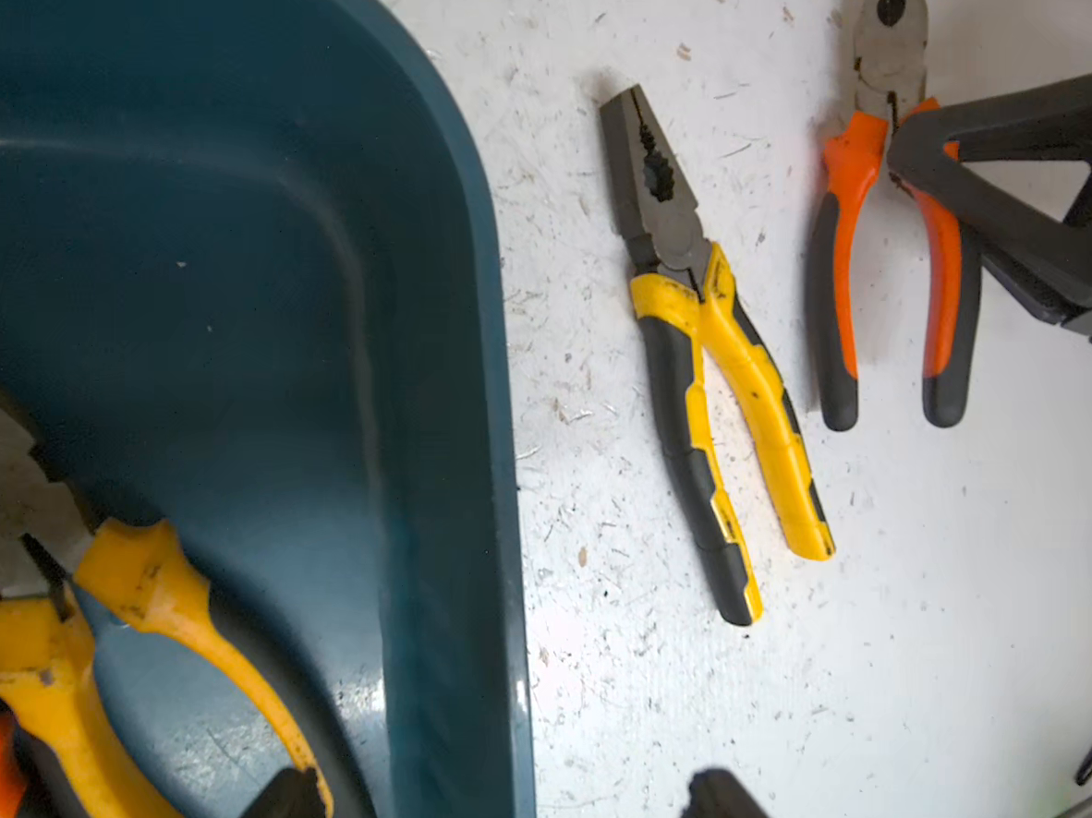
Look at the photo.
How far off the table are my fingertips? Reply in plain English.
The tips are 9.8 cm up.

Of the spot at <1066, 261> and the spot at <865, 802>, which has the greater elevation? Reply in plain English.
It's the spot at <1066, 261>.

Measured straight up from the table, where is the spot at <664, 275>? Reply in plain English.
It's 1.5 cm up.

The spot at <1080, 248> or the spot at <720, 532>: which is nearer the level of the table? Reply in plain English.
The spot at <720, 532> is lower.

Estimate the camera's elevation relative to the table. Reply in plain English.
The camera is at 18.1 cm.

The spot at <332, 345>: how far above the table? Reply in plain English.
It's 0.0 cm up.

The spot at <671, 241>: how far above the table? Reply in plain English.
Its height is 1.6 cm.

